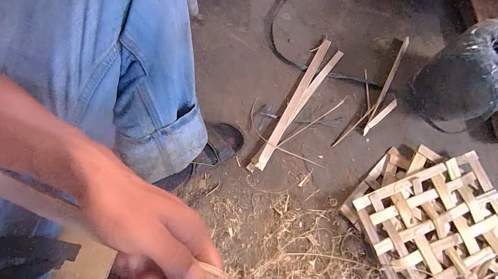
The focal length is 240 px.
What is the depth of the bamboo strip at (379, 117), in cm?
64.1
